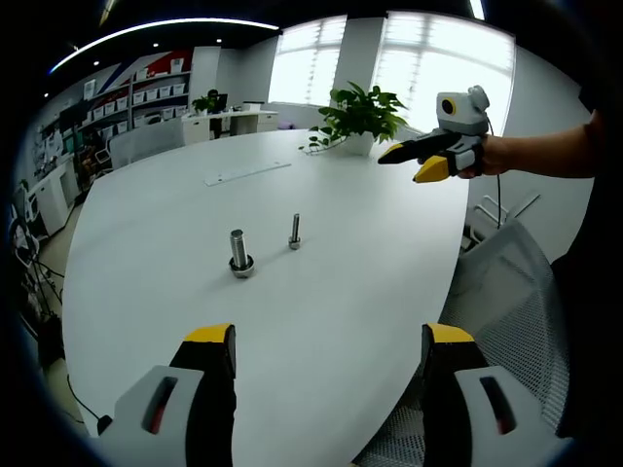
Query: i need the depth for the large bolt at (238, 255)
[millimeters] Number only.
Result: 251
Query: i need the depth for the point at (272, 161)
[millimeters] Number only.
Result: 672
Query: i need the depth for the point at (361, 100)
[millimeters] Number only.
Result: 804
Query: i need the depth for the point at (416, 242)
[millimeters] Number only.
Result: 410
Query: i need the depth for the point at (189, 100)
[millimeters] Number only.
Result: 3128
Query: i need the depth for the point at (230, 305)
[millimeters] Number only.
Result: 231
